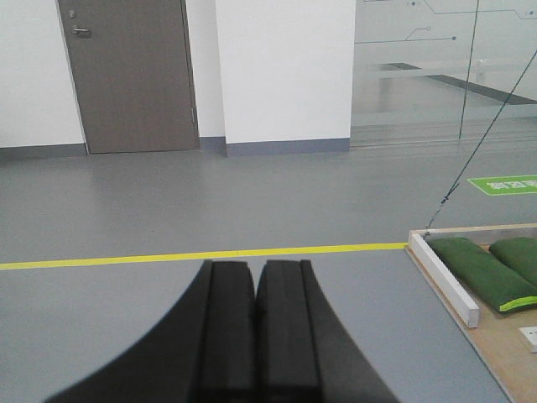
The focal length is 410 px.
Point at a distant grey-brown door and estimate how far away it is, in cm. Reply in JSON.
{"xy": [131, 75], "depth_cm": 317.8}
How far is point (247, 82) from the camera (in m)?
2.99
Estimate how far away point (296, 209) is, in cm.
226.4
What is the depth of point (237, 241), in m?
1.96
